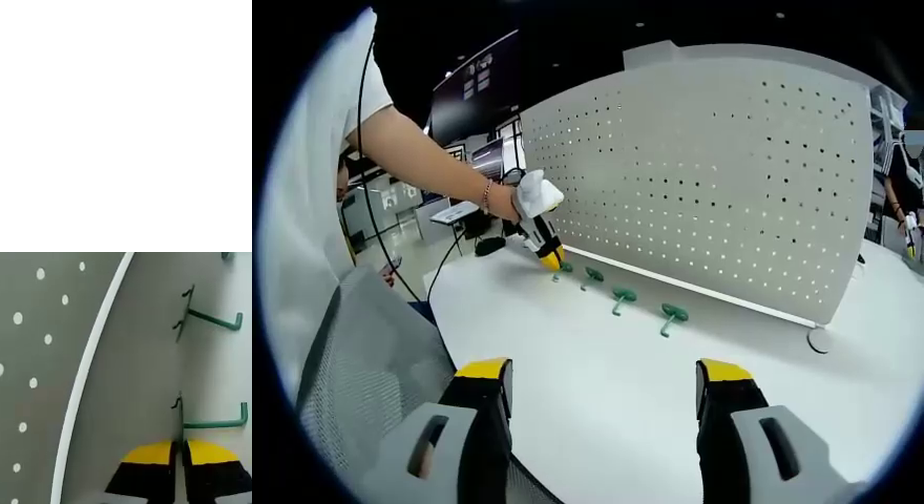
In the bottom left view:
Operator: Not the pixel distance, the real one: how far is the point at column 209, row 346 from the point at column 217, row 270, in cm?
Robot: 6.9 cm
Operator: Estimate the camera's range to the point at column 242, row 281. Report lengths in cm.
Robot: 13.4 cm
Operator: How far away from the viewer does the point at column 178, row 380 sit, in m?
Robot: 0.136 m
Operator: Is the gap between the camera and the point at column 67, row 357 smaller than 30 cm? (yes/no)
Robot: yes
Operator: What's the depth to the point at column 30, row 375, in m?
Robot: 0.109 m
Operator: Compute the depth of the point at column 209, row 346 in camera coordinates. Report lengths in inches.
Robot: 5.3 in
